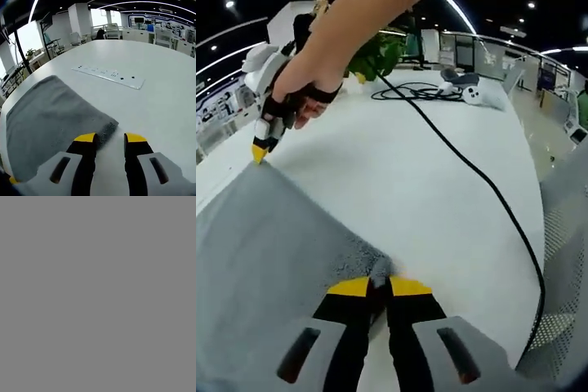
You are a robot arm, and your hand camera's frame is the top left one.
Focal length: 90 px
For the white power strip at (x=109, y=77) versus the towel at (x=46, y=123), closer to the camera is the towel.
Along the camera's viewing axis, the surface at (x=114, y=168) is 9.8 centimetres out.
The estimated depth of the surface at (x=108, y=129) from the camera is 14.3 centimetres.
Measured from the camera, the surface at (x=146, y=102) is 16.8 centimetres away.
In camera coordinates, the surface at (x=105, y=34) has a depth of 228.9 centimetres.
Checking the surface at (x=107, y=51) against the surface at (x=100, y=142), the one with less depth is the surface at (x=100, y=142).
